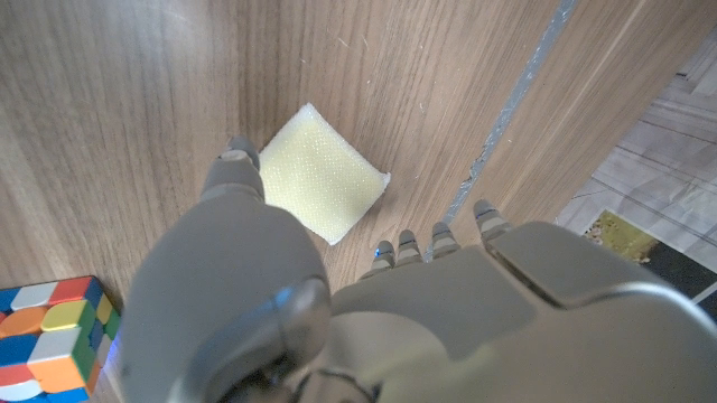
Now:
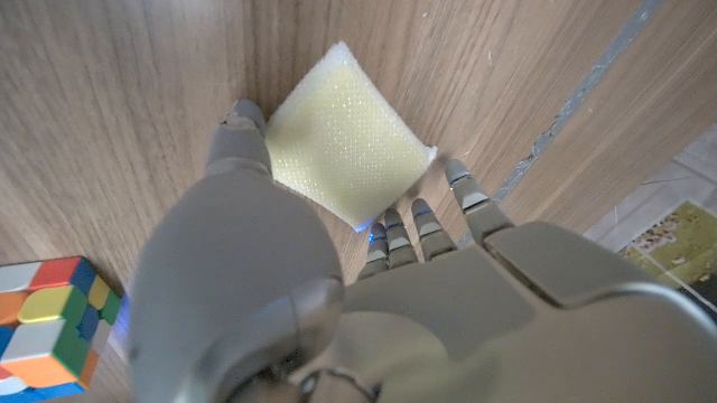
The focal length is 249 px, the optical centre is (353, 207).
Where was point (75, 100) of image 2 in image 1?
[111, 148]
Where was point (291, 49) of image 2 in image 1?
[273, 107]
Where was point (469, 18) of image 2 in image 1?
[401, 82]
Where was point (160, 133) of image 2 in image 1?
[172, 170]
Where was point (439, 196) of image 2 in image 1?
[400, 212]
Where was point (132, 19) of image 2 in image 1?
[160, 93]
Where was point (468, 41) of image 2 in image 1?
[403, 97]
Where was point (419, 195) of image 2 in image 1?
[381, 212]
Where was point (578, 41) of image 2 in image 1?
[486, 94]
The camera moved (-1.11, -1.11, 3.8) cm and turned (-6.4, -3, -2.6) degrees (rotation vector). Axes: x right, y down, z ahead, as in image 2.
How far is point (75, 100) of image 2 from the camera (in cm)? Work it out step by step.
Same point in image 1: (111, 148)
Lens distortion: small, but non-square pixels can throw off triangulation
Depth: about 10.2 cm
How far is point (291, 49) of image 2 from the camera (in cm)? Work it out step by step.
Same point in image 1: (273, 107)
Lens distortion: small, but non-square pixels can throw off triangulation
Depth: about 11.1 cm
